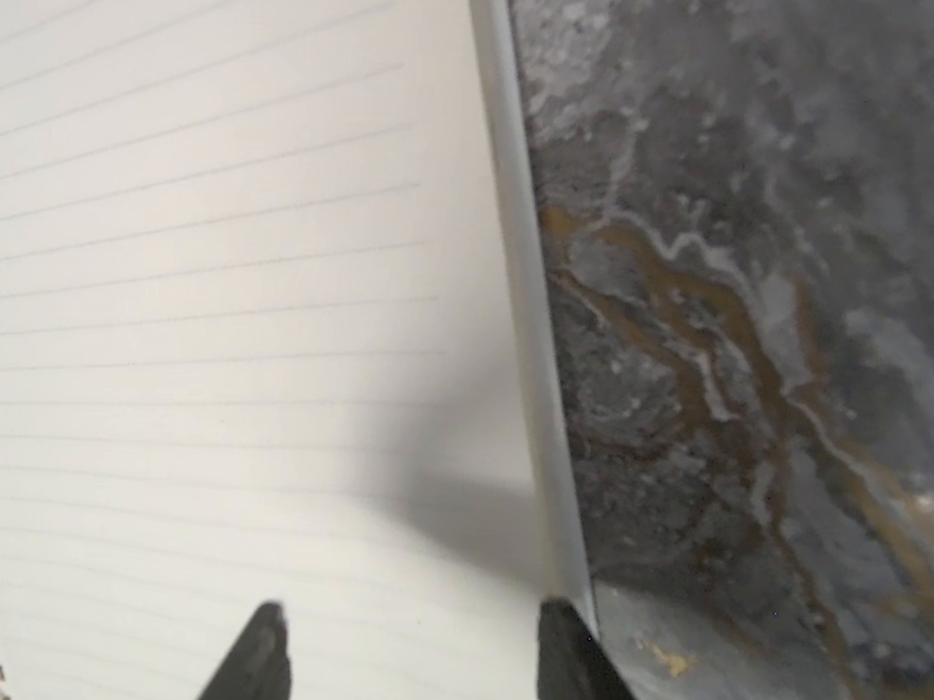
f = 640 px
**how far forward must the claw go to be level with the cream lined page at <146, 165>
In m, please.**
The approach depth from the fingertips to the cream lined page at <146, 165> is about 0.056 m.

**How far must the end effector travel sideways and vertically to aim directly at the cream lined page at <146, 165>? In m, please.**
Aligning the claw with the cream lined page at <146, 165> in the gripper frame takes 0.054 m left and 0.051 m up.

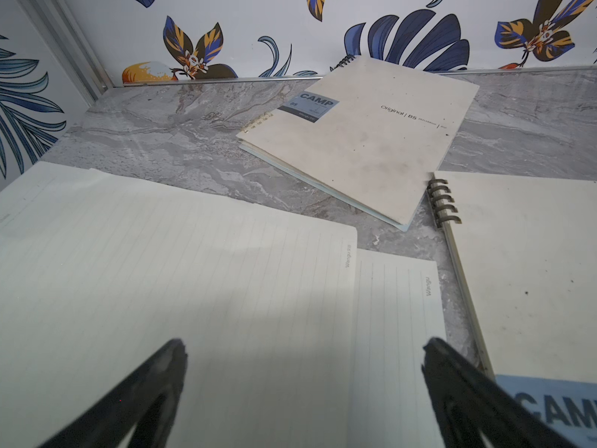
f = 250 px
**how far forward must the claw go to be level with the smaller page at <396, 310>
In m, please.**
The approach depth from the fingertips to the smaller page at <396, 310> is about 0.052 m.

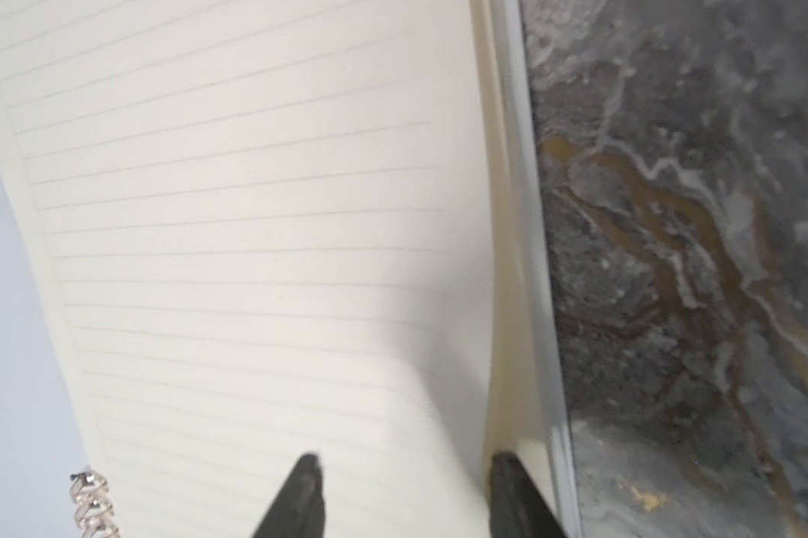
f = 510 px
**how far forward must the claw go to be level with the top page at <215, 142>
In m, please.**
The approach depth from the fingertips to the top page at <215, 142> is about 0.060 m.

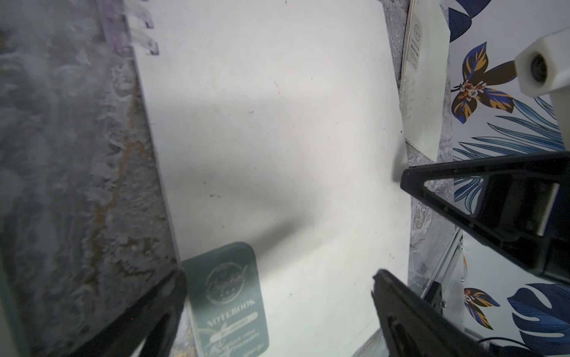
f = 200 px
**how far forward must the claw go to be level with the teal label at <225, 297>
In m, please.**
The approach depth from the fingertips to the teal label at <225, 297> is about 0.006 m.

